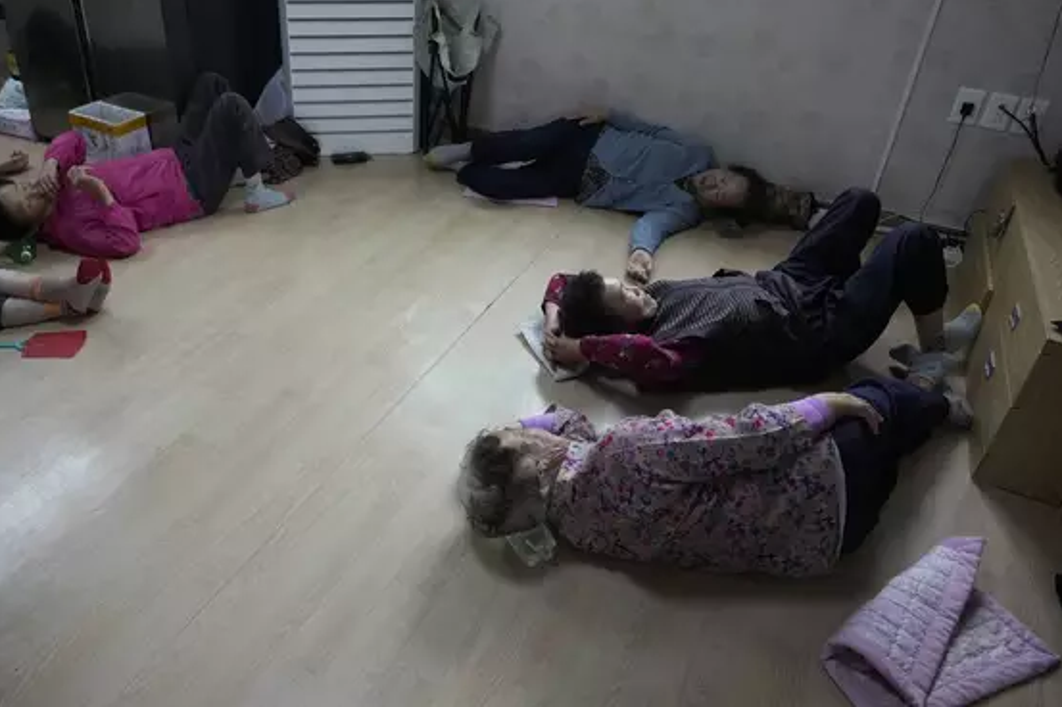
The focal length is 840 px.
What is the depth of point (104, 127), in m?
2.842
